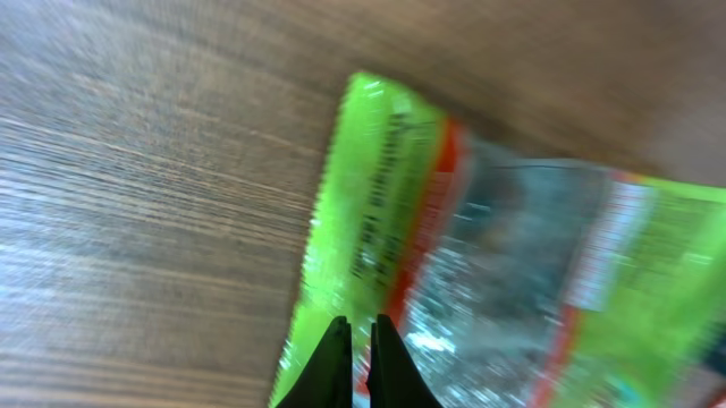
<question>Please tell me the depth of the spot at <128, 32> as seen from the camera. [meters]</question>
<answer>0.09</answer>
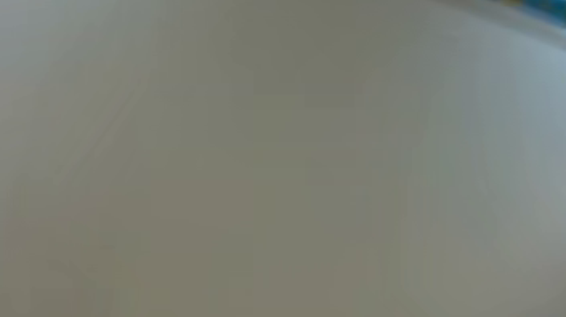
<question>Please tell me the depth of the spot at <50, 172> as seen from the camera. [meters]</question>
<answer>0.61</answer>
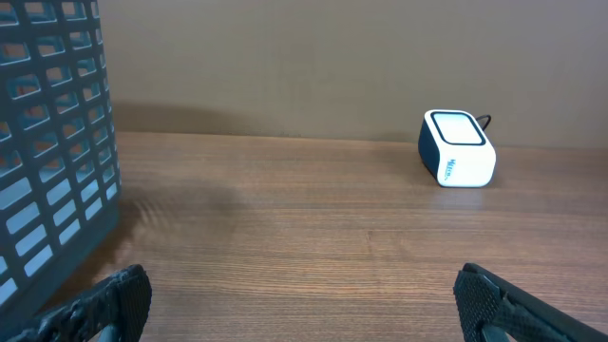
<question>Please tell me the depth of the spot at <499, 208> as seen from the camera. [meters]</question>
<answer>0.44</answer>
